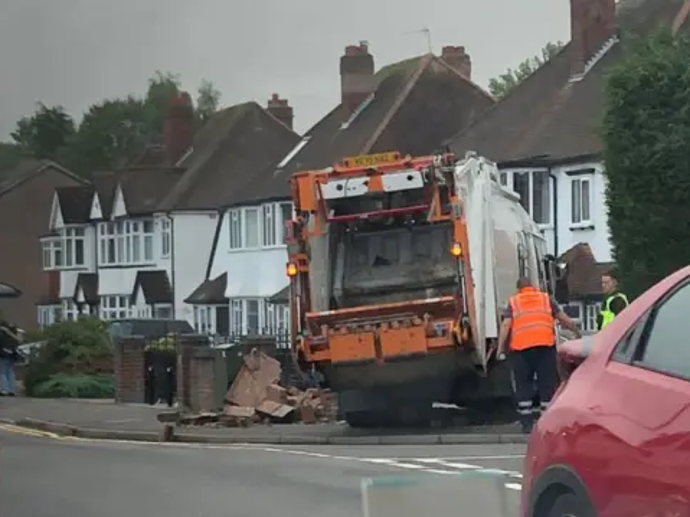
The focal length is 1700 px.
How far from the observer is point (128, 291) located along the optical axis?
69.8m

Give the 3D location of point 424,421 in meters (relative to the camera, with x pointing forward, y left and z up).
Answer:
(20.76, -0.97, -2.00)

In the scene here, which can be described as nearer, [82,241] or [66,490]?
[66,490]

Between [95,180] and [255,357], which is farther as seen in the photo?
[95,180]

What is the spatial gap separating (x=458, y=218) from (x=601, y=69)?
2671cm

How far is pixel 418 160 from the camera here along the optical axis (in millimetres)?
19438

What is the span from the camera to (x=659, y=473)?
573cm

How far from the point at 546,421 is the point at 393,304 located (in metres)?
12.7

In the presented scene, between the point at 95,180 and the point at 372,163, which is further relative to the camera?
the point at 95,180

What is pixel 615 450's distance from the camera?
239 inches

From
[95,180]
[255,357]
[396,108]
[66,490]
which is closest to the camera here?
[66,490]

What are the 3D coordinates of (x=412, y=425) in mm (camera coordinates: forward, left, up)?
(20767, -830, -2049)

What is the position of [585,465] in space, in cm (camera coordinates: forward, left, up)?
(629, -90, -77)

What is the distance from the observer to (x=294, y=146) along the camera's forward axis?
64.4 metres

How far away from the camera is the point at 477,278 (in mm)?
19202

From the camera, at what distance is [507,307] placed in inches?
740

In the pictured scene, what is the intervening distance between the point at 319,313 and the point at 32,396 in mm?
16737

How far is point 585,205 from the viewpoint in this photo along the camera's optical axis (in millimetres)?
42981

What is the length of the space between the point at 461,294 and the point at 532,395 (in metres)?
1.60

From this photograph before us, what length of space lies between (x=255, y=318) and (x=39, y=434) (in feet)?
108

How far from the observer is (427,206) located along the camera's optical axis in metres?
19.6

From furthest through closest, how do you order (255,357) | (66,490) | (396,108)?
(396,108)
(255,357)
(66,490)

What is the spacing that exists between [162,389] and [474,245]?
11709 millimetres
